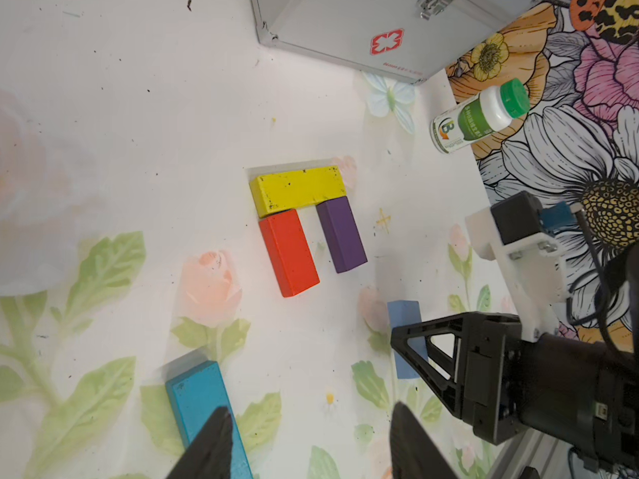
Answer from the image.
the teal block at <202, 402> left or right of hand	Left.
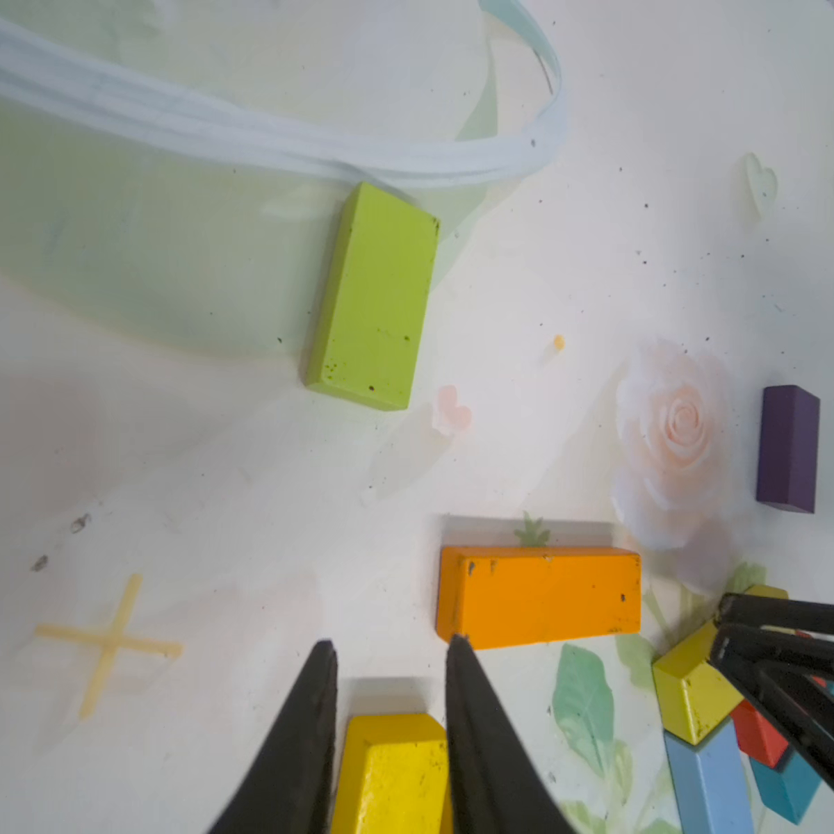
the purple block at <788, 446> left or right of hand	Right.
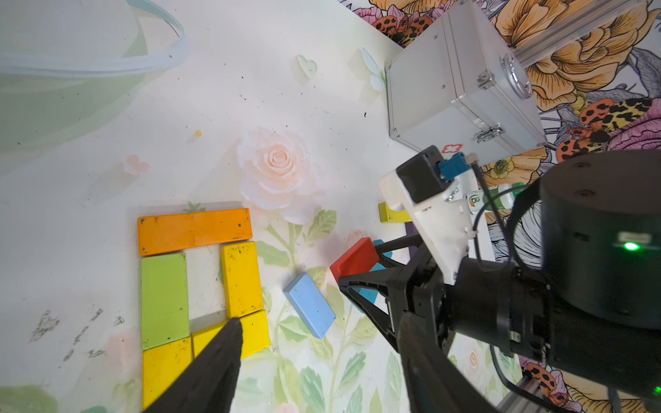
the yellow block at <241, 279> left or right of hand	Left.
